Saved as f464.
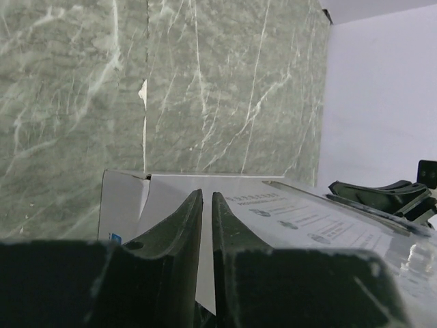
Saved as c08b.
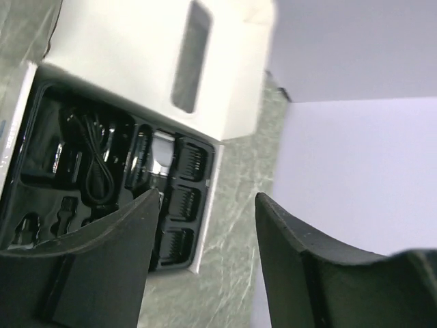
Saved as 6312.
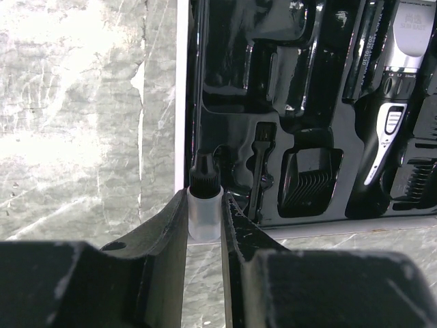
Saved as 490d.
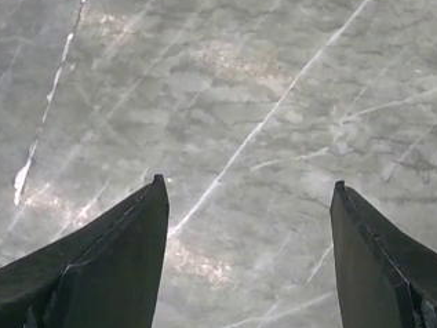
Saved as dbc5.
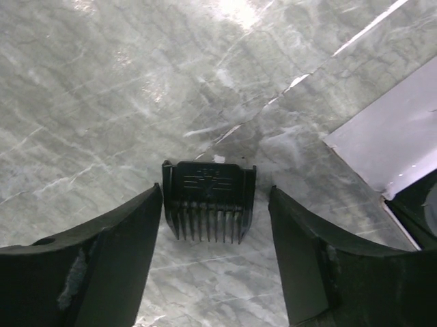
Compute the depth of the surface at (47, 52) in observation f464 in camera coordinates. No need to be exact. 19 cm
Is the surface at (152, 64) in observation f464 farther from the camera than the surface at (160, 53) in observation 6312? yes
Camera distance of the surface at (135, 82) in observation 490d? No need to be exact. 34 cm
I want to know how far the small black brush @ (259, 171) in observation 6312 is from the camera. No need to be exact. 20 cm
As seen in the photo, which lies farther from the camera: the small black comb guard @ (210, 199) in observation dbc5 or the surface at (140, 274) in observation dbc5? the small black comb guard @ (210, 199) in observation dbc5
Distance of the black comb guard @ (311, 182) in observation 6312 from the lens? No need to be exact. 22 cm
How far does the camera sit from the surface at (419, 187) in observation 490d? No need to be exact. 29 cm
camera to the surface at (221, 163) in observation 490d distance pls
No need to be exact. 32 cm
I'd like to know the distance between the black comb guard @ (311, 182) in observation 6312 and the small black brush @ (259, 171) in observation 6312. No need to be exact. 5 cm
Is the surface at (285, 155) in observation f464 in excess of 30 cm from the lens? yes
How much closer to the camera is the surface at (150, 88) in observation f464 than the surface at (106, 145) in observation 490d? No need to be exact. 7 cm
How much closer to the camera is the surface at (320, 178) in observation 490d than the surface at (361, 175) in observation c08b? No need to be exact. 31 cm
